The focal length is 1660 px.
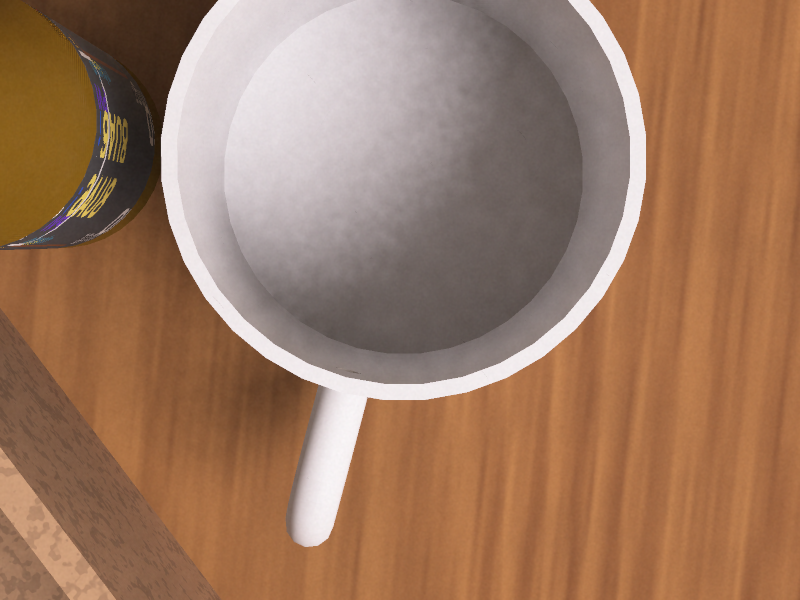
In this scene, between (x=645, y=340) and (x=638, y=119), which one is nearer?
(x=638, y=119)

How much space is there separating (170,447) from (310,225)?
6.3 centimetres

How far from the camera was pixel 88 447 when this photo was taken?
0.383 metres

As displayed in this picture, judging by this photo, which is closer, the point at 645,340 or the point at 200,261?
the point at 200,261

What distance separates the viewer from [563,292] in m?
0.344

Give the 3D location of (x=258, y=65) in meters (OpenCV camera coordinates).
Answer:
(-0.033, -0.055, 0.388)

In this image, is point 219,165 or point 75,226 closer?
point 75,226

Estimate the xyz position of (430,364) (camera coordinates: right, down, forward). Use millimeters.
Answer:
(7, 14, 355)

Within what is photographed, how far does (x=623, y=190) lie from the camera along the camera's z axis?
1.037 ft

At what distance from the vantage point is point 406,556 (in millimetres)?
399

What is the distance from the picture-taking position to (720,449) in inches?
15.67

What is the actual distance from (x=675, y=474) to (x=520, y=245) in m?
0.066

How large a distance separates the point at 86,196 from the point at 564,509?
0.144m

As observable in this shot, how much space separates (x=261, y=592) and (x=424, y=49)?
13.5 cm

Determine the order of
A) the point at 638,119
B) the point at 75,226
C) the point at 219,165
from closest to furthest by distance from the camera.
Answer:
the point at 638,119
the point at 75,226
the point at 219,165

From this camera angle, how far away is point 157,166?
0.389 metres

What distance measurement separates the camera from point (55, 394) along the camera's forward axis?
0.389m

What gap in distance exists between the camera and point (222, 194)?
0.386 m

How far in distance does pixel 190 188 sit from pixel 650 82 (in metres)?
0.125

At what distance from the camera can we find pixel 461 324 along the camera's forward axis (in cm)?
39.3

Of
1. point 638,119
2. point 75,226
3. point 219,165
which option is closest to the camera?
point 638,119

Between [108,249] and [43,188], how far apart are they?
4.19 inches

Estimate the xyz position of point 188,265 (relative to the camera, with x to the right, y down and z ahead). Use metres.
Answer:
(-0.039, -0.006, 0.311)
